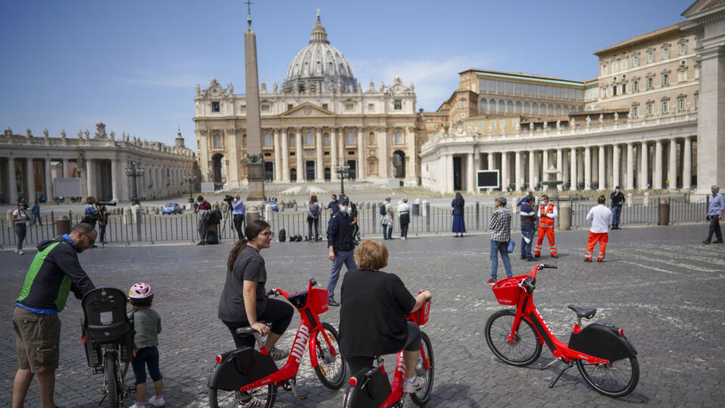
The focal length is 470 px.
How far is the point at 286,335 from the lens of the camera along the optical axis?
6.31 metres

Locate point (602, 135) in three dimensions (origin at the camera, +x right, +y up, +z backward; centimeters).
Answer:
(2290, 653, -4469)

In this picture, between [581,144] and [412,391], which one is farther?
[581,144]

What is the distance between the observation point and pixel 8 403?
4.41m

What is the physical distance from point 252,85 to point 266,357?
1054 inches

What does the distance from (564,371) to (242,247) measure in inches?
132

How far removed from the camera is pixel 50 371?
3918 mm

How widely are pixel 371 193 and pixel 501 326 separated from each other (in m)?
56.6

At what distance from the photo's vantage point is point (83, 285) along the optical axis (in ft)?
12.8

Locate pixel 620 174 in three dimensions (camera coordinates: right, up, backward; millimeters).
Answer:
(29245, 3297, -53062)

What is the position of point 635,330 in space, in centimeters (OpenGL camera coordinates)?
(353, -164, -605)

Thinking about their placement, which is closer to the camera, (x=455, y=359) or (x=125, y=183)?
(x=455, y=359)

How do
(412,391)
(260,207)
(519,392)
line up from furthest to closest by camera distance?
1. (260,207)
2. (519,392)
3. (412,391)

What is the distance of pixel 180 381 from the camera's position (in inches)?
191

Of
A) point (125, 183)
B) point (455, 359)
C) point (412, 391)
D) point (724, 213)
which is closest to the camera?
point (412, 391)

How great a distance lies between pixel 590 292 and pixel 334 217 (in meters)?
4.62

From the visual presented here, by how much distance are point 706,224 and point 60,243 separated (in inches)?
847

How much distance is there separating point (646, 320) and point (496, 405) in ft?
11.4

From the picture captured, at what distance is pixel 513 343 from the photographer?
509 cm

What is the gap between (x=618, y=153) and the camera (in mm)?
45219

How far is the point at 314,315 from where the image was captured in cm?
432

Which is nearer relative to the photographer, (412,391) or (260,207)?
(412,391)

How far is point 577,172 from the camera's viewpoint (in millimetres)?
51812
